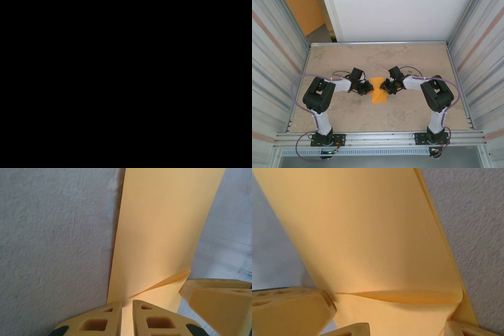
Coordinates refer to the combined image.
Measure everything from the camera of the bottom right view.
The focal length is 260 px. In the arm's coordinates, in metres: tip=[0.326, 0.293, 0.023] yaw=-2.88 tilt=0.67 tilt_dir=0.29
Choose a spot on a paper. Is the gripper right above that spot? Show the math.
Paper: at (341, 200)
Going straight down, the gripper lands at: (423, 319)
Error right in the picture ≈ -0.039 m
Error up in the picture ≈ 0.039 m
Picture right, in the arm's axes = (cos(yaw), sin(yaw)) = (cos(-2.88), sin(-2.88)) = (-0.966, -0.259)
Picture up, in the arm's axes = (-sin(yaw), cos(yaw)) = (0.259, -0.966)
Move = error right × picture right + error up × picture up = -0.039 × (-0.966, -0.259) + 0.039 × (0.259, -0.966) = (0.048, -0.028) m
Goal = tip + move = (0.326, 0.293) + (0.048, -0.028) = (0.374, 0.265) m
Distance to move = √(0.048² + (-0.028)²) = 0.056 m
Lined up (within 0.02 m)? 0.056 ≥ 0.02, so no
